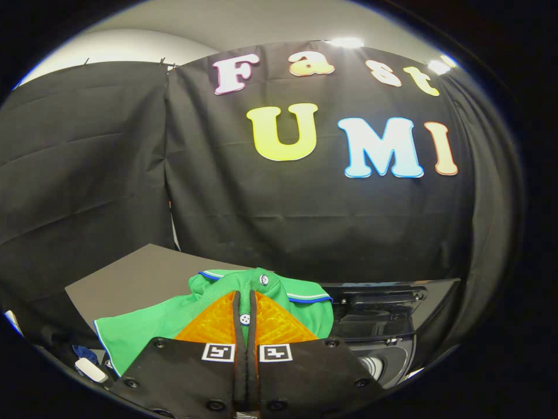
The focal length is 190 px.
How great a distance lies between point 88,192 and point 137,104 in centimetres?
57.0

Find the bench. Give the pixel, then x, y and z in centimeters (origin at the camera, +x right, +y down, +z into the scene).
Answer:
[133,273], at (-29.4, 15.2, 28.7)

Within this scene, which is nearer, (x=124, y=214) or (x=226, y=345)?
(x=226, y=345)

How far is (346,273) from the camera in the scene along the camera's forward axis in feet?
2.701

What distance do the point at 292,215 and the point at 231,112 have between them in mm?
648

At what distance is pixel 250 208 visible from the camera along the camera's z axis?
2.905 feet

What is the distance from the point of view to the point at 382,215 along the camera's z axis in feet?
2.408

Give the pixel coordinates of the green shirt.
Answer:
[145, 331]

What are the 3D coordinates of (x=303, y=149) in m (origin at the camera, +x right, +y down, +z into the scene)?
(0.112, -0.301, 0.797)

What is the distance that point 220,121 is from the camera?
2.676 feet

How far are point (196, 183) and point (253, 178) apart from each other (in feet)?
0.963

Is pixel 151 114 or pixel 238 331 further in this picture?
pixel 151 114

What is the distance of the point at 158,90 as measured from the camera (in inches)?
27.97

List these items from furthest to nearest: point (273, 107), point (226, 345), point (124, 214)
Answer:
1. point (273, 107)
2. point (124, 214)
3. point (226, 345)

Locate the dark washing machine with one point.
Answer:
(383, 326)

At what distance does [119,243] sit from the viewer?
61.8cm

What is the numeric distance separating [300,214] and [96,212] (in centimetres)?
89.2

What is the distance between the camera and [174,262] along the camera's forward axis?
1.161 feet

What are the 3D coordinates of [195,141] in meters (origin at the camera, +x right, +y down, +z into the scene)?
(-0.406, -0.401, 0.832)

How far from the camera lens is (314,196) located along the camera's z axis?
81.1cm
